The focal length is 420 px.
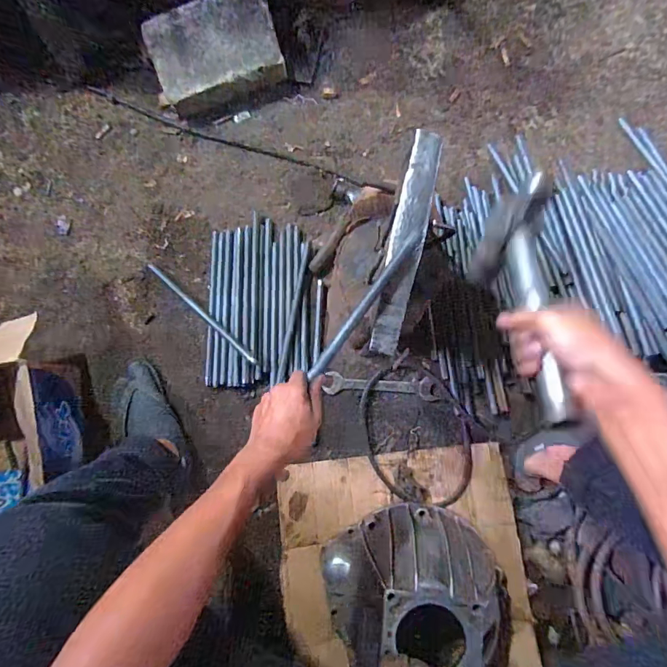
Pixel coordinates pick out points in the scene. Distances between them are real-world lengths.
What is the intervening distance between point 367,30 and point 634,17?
27.14 inches

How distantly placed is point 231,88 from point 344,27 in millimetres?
322

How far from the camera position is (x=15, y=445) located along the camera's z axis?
2.663ft

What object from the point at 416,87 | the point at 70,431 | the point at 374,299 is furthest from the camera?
the point at 416,87

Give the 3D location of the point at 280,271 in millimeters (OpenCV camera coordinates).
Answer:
(-113, -132, 900)

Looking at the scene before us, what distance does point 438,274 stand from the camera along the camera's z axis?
861 millimetres

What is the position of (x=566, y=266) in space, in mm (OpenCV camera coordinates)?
(459, -133, 829)

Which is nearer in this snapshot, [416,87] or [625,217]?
[625,217]

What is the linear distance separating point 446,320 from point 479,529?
407 mm

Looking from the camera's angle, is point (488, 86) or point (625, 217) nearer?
point (625, 217)

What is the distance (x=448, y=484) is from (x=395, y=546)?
17.8 cm

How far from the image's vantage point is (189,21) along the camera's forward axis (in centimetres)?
91.4

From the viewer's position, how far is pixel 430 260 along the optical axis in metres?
0.86

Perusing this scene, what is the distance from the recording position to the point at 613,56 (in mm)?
1046

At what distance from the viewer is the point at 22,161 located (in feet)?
3.09

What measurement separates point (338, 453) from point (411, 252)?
1.497 ft

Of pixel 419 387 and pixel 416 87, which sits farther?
pixel 416 87

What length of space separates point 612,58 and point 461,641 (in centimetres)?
131.7

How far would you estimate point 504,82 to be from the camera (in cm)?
103.8

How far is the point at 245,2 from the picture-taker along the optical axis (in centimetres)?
90.0

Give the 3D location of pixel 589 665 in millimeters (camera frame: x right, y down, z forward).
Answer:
(448, 581, 736)

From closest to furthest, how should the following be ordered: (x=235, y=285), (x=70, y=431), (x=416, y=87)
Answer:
(x=70, y=431)
(x=235, y=285)
(x=416, y=87)

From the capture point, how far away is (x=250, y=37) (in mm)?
909
